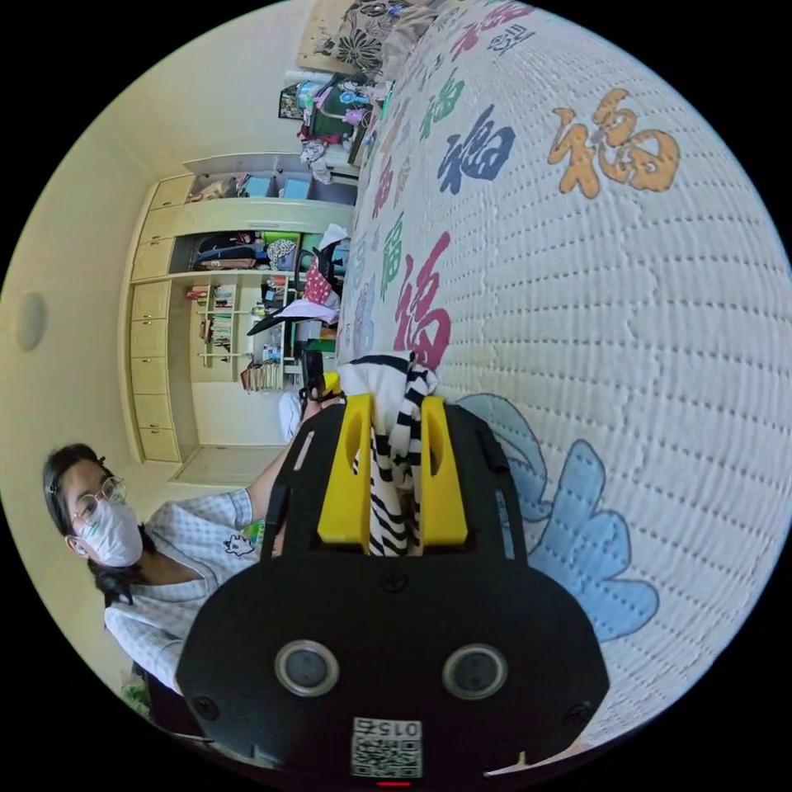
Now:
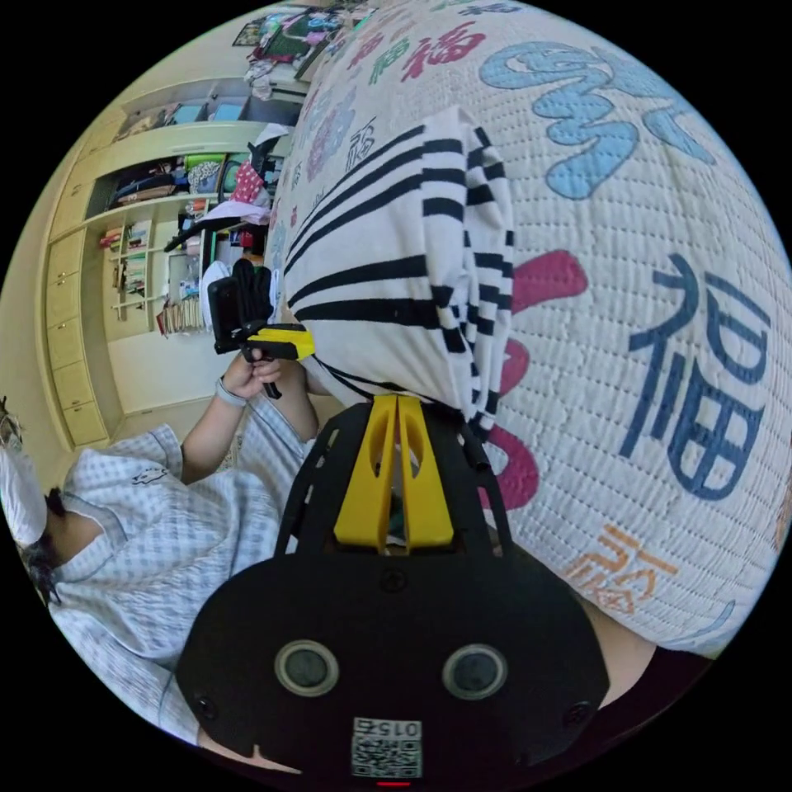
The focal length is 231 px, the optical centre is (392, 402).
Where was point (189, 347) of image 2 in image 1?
[267, 402]
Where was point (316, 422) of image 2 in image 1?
hidden
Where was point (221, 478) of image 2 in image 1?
hidden
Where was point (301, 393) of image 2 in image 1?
hidden
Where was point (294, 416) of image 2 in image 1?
hidden
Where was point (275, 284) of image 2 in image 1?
hidden
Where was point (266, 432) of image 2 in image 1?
hidden
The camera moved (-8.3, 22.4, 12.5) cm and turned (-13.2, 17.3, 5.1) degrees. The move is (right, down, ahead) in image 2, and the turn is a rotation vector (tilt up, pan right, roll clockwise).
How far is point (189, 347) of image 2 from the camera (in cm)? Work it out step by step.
Same point in image 1: (267, 402)
Lens distortion: too large to triangulate
Estimated depth ≈ 193.0 cm
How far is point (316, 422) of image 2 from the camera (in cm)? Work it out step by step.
Same point in image 1: hidden, so can't triangulate
Estimated depth ≈ 54.1 cm
